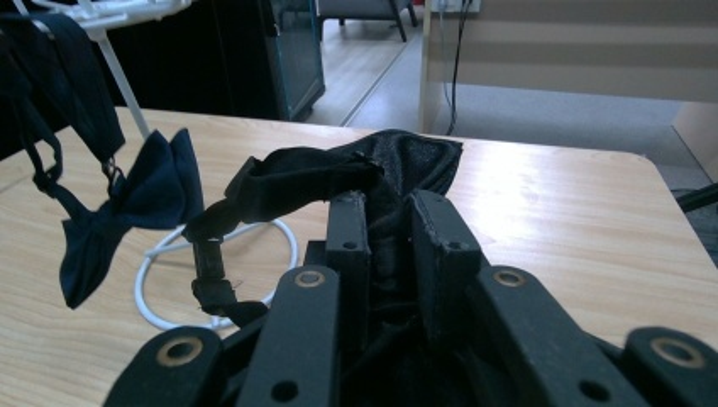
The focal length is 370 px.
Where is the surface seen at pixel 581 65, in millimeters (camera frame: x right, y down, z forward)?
(785, -484, 1283)

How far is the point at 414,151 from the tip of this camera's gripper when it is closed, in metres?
0.03

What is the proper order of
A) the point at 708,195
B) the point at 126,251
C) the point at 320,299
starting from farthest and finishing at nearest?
the point at 708,195 → the point at 126,251 → the point at 320,299

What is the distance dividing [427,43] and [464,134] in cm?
54.7

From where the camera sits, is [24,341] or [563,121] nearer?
[24,341]

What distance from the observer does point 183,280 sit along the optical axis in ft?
1.02

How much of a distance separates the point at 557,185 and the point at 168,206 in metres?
0.37

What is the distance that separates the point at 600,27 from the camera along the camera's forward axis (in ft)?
3.93

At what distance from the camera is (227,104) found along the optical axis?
1424 millimetres

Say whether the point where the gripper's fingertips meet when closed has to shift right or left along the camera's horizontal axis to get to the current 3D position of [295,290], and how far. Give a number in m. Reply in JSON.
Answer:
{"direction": "left", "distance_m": 0.020}

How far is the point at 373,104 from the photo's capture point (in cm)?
212.7

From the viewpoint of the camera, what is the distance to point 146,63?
1317mm

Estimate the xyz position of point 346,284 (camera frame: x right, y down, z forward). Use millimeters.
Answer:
(-2, 17, 75)

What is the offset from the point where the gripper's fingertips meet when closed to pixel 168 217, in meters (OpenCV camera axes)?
(-0.103, 0.001, 0.069)

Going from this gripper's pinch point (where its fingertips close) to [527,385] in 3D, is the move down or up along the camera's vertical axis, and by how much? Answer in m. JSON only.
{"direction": "down", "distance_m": 0.018}

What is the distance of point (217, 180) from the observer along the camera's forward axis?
428 mm

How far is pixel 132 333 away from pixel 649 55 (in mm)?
1579

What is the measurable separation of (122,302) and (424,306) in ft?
0.99

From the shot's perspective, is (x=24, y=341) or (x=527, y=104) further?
(x=527, y=104)

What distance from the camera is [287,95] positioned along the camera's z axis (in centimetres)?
171.3

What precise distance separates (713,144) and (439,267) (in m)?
2.08

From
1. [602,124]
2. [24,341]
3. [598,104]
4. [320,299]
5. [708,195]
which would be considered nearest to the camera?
[320,299]

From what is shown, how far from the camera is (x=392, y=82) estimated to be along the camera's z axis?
7.781 feet

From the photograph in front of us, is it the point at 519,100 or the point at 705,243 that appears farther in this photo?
the point at 519,100

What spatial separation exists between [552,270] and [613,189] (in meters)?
0.15

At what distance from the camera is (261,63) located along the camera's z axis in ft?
4.80

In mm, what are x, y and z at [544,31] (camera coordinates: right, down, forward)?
(637, -586, 1249)
